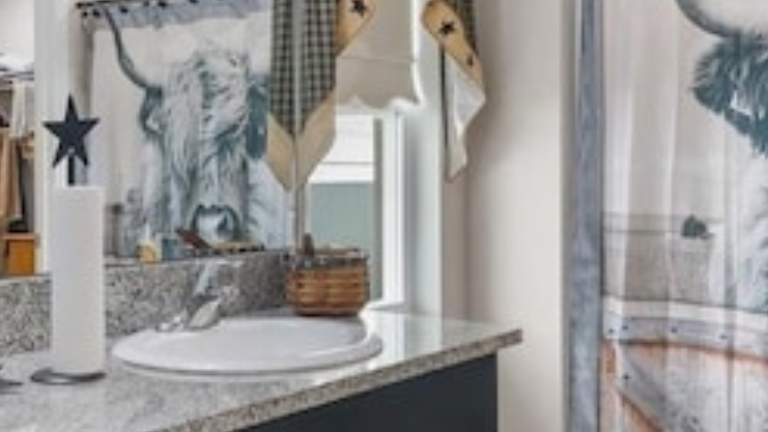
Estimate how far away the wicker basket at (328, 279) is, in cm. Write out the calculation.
Endpoints: (286, 283), (370, 283)
Actual size ≈ 17.4 cm
Apparent size = 370 − 286 = 84 px
Focal length ≈ 1110 px
Distance = focal length × actual size ÷ apparent size = 1110 × 17.4 ÷ 84 = 229.9 cm
